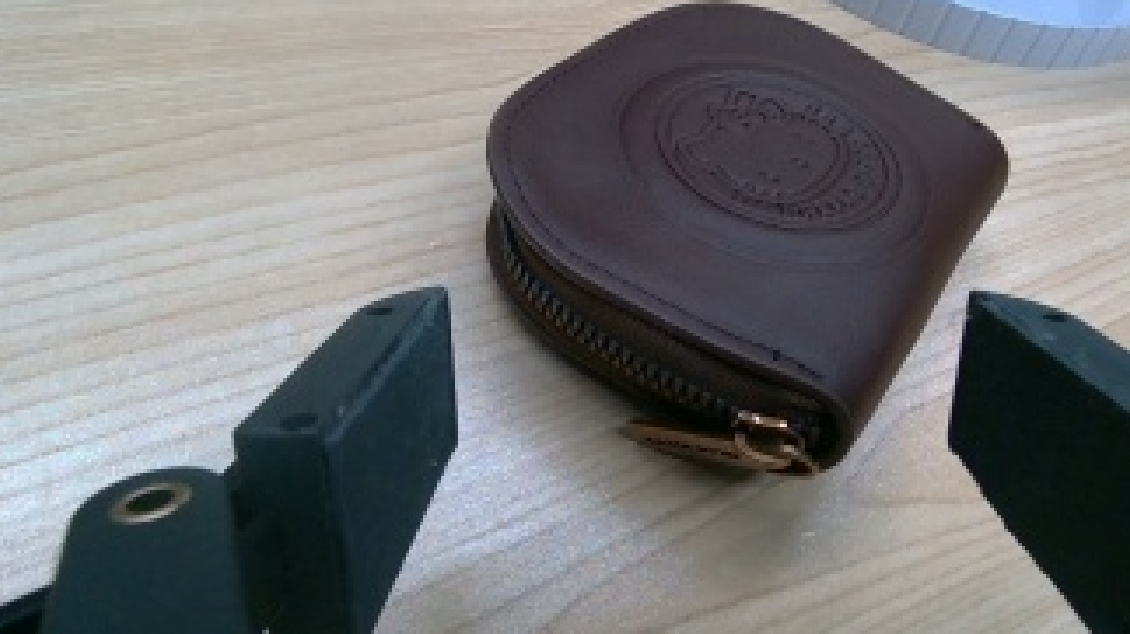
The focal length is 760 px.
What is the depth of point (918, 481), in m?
0.143
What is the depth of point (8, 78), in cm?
16.4
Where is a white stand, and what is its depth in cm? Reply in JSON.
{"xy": [1068, 15], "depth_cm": 24.3}
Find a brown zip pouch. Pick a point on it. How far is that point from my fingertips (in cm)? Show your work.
Where the fingertips would meet: pixel (698, 345), depth ≈ 11.4 cm
Brown zip pouch: pixel (750, 190), depth ≈ 14.0 cm
Ahead = object depth − fingertip depth = 14.0 − 11.4 = 2.6 cm
Right of the fingertips ≈ 1.2 cm
Down from the fingertips ≈ -2.7 cm
Straight-line distance = √(ahead² + right² + down²) = √(2.6² + 1.2² + (-2.7)²) = 3.9 cm
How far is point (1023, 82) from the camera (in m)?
0.239
